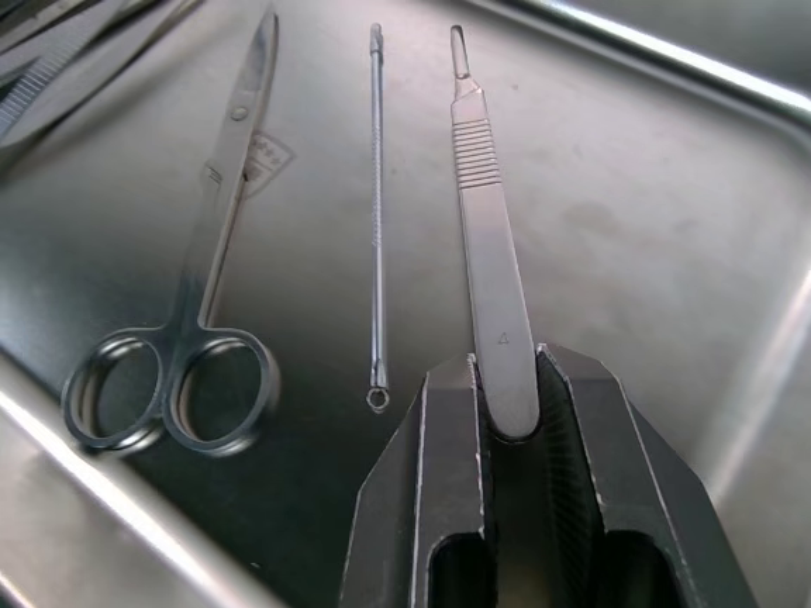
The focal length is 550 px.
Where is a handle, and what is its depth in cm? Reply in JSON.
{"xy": [217, 341], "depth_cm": 12.2}
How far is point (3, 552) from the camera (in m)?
0.104
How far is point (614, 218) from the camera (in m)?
0.131
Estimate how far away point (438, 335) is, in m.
0.119
